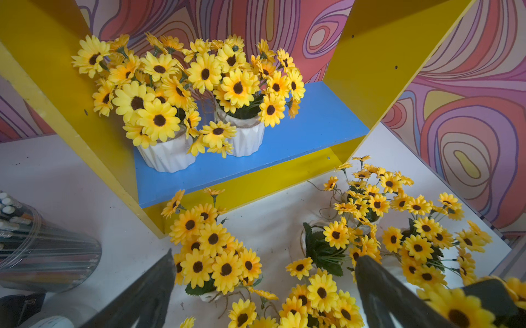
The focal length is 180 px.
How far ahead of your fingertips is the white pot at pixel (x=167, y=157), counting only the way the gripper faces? The white pot at pixel (x=167, y=157): 18.0 centimeters.
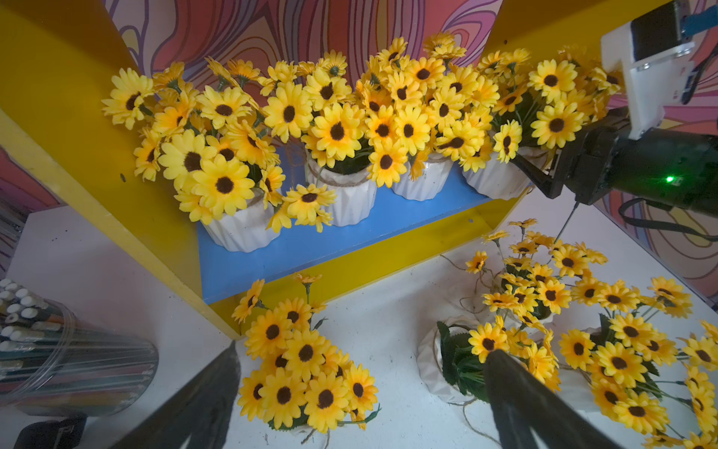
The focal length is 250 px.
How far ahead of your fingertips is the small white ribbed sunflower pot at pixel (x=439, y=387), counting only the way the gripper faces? The small white ribbed sunflower pot at pixel (x=439, y=387): 13.5 centimeters.
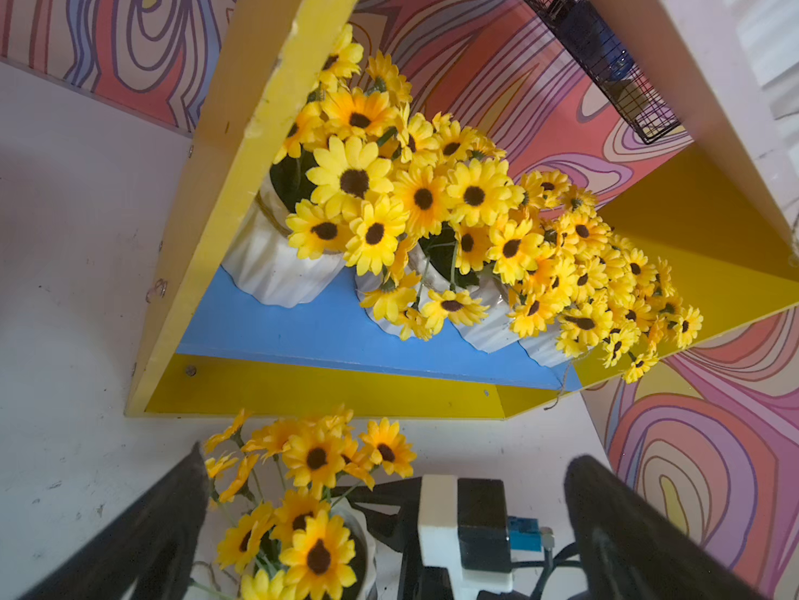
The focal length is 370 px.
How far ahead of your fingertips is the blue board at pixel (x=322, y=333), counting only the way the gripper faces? The blue board at pixel (x=322, y=333): 17.5 centimeters.
